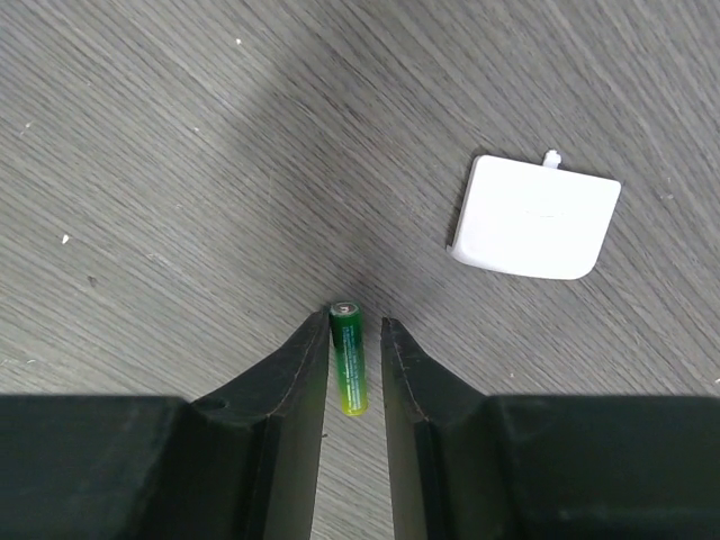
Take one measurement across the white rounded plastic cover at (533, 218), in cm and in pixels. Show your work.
Actual size ~ 3.5 cm
Opposite edges: (522, 274), (544, 166)
Size in pixels = sqrt((544 - 522)**2 + (274 - 166)**2) = 110 px
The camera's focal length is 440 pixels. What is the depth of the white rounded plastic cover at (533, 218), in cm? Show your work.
Distance from the camera = focal length * actual size / size in pixels = 440 * 3.5 / 110 = 14.0 cm
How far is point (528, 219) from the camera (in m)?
0.14
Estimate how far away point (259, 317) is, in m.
0.15
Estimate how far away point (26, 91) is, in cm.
11.3
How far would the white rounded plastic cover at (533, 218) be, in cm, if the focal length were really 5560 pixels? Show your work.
Distance from the camera = focal length * actual size / size in pixels = 5560 * 3.5 / 110 = 176.9 cm
